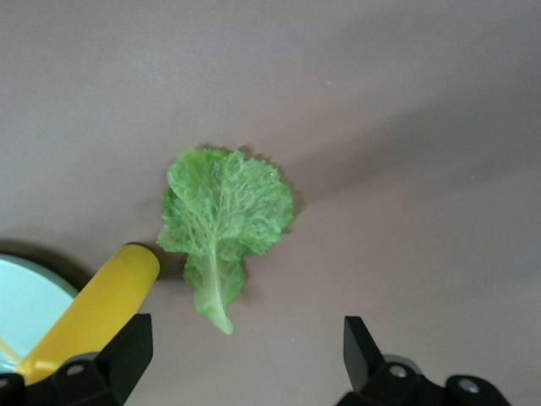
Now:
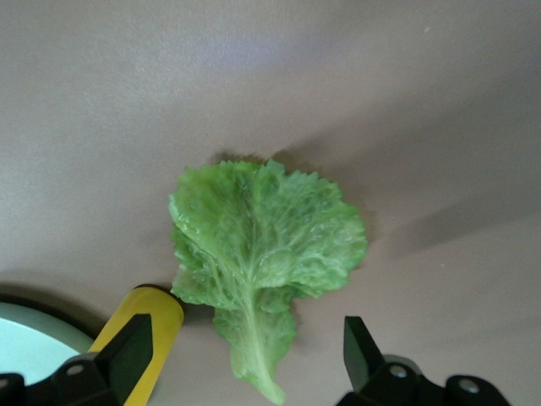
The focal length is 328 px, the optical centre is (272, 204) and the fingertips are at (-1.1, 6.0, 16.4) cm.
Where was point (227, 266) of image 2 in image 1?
[200, 223]
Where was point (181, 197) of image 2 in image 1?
[176, 168]
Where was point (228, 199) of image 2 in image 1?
[205, 175]
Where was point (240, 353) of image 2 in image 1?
[202, 292]
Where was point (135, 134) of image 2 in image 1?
[146, 127]
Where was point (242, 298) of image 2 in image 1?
[208, 246]
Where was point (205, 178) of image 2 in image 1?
[193, 158]
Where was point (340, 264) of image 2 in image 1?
[276, 223]
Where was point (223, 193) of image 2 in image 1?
[203, 170]
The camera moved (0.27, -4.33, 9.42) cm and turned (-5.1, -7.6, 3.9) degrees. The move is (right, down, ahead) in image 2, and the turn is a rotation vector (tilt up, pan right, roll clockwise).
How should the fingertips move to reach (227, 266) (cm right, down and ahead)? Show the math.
In image 1: (200, 223)
Lens distortion: small
Without the rotation = (200, 223) rotated by (5.1, 7.6, -3.9) degrees = (245, 197)
Parallax in y = 197 - 266 = -69 px
Pixels from centre = 197 - 204 = -7 px
Depth = (focal length × move down - pixels from centre × move ahead) / parallax = (328 × (-4.33) - (-7) × 9.42) / (-69) = (-1420.24 - (-65.94)) / (-69) = -1354.3 / (-69) = 19.6 cm
Right of the camera = (x - centre x) × depth / focal length = (227 - 272) × 19.6 / 328 = -2.7 cm
Down from the camera = (y - centre y) × depth / focal length = (266 - 204) × 19.6 / 328 = 3.7 cm
Offset = (right, down, depth) - fingertips = (-2.7, 3.7, 19.6) - (-1.1, 6.0, 16.4) = (-1.6, -2.3, 3.2) cm
Between the fingers? no
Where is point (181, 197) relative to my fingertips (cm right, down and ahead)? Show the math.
In image 1: (176, 168)
Lens distortion: small
Without the rotation = (176, 168) rotated by (5.1, 7.6, -3.9) degrees = (218, 145)
Parallax in y = 145 - 197 = -52 px
Pixels from centre = 145 - 204 = -59 px
Depth = (focal length × move down - pixels from centre × move ahead) / parallax = (328 × (-4.33) - (-59) × 9.42) / (-52) = (-1420.24 - (-555.78)) / (-52) = -864.46 / (-52) = 16.6 cm
Right of the camera = (x - centre x) × depth / focal length = (181 - 272) × 16.6 / 328 = -4.6 cm
Down from the camera = (y - centre y) × depth / focal length = (197 - 204) × 16.6 / 328 = -0.4 cm
Offset = (right, down, depth) - fingertips = (-4.6, -0.4, 16.6) - (-1.1, 6.0, 16.4) = (-3.5, -6.4, 0.2) cm
Between the fingers? no
